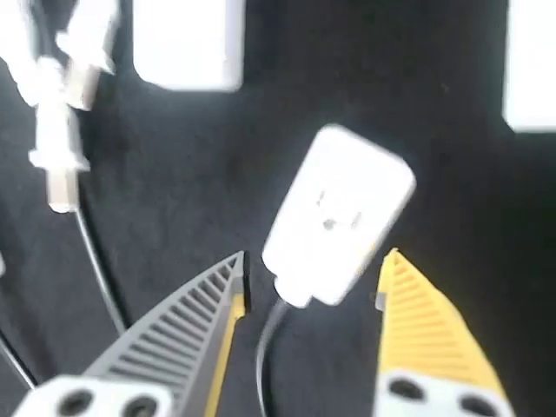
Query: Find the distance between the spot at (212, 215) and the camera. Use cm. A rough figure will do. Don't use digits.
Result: fifteen centimetres
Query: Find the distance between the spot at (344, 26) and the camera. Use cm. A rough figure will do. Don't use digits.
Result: thirteen centimetres
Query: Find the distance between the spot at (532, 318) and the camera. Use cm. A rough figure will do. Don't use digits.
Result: thirteen centimetres
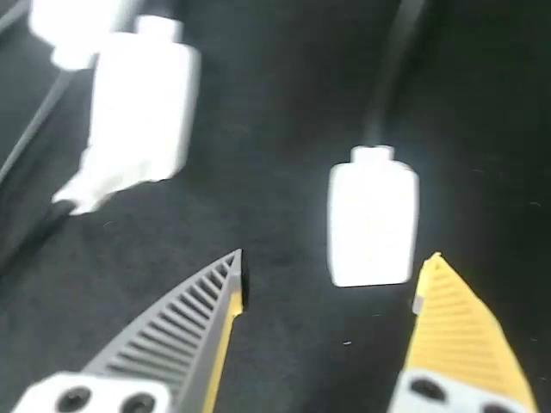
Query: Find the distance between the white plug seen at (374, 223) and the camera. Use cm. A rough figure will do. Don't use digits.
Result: fifteen centimetres
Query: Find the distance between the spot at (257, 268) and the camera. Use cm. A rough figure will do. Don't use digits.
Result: eighteen centimetres
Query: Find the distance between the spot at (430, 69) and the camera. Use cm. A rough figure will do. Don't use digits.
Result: fifteen centimetres
